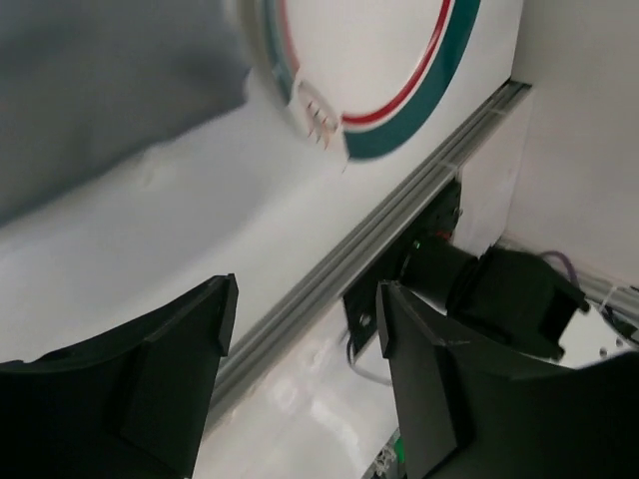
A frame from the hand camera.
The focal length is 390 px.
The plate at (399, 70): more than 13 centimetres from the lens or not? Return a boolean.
True
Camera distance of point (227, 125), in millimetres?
Approx. 190 millimetres.
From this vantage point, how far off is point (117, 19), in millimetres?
Approx. 126 millimetres.
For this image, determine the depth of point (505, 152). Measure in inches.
Approx. 20.0 inches.
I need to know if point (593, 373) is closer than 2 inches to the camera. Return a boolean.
True
